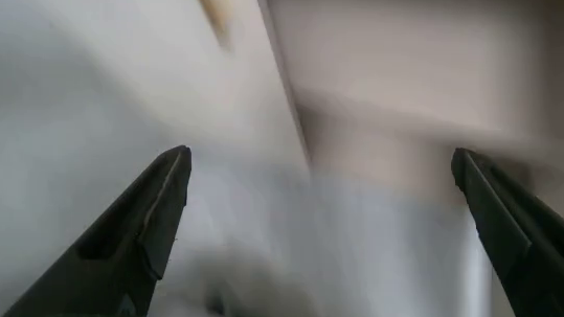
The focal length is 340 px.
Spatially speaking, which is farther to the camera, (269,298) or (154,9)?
(269,298)

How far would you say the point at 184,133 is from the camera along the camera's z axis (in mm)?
867

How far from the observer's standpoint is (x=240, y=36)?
0.420 meters

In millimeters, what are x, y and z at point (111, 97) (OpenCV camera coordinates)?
(-384, -137, 790)

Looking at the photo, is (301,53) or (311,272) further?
(311,272)

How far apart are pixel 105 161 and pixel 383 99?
0.667 meters

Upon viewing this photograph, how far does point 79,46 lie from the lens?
64.7 cm

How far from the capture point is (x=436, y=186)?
0.724 metres

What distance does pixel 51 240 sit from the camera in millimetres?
766

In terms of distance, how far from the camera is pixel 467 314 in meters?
0.696

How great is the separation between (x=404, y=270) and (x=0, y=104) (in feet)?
2.801

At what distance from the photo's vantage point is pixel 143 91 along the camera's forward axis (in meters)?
0.710

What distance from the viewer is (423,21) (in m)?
0.496

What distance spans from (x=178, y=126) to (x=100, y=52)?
0.812 feet

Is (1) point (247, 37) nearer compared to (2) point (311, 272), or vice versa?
(1) point (247, 37)

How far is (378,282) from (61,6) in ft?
2.613

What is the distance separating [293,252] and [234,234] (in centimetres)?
16.4

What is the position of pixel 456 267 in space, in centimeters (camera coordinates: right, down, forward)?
(39.0, 24.3, 73.9)

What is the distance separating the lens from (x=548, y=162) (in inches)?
17.41

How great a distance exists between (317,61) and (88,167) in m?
0.586

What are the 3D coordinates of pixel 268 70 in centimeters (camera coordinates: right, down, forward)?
(-1.8, -11.8, 46.5)
